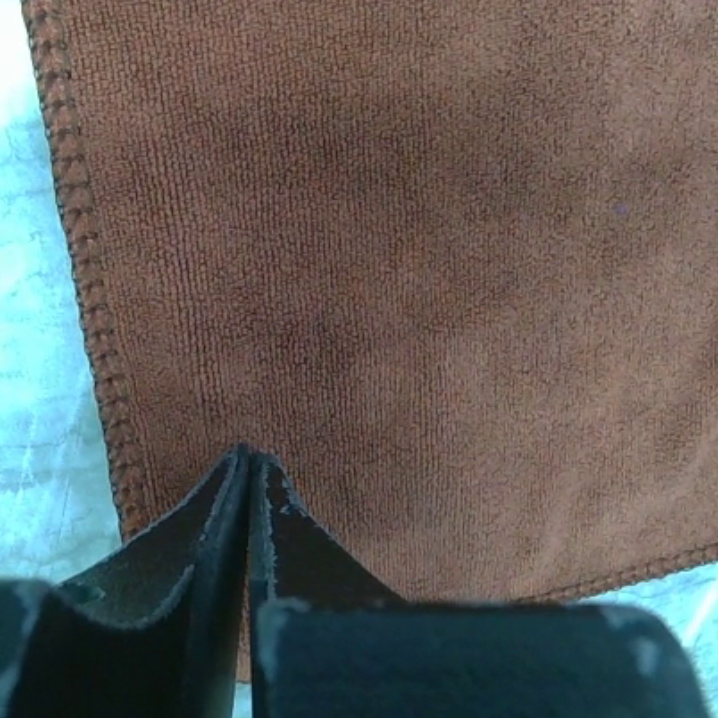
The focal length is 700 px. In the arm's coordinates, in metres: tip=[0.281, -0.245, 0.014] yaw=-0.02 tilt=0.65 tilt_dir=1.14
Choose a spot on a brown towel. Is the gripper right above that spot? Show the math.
Brown towel: pixel (475, 234)
Where the gripper would land: (245, 462)
Offset right in the image: about 0.050 m
Offset up in the image: about 0.048 m
Image right, in the arm's axes = (cos(yaw), sin(yaw)) = (cos(-0.02), sin(-0.02)) = (1.000, -0.020)
Image up, in the arm's axes = (-sin(yaw), cos(yaw)) = (0.020, 1.000)
Move = offset right * image right + offset up * image up = 0.050 * (1.000, -0.020) + 0.048 * (0.020, 1.000) = (0.051, 0.047) m
Target = tip + move = (0.281, -0.245) + (0.051, 0.047) = (0.332, -0.198) m
Distance to move = sqrt(0.051^2 + 0.047^2) = 0.069 m
Lined up (within 0.02 m)? 0.069 >= 0.02, so no
